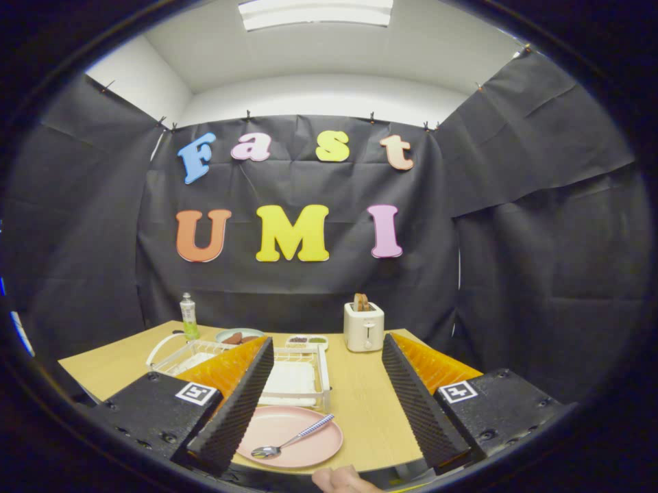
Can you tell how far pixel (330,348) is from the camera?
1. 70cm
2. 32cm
1

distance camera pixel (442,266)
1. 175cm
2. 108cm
2

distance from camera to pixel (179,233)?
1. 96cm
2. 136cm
1

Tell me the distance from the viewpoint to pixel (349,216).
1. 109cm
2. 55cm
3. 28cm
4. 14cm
1

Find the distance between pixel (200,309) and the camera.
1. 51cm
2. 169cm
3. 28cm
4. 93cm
4

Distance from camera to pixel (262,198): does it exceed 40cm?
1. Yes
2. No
1

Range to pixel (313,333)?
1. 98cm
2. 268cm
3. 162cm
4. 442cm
1

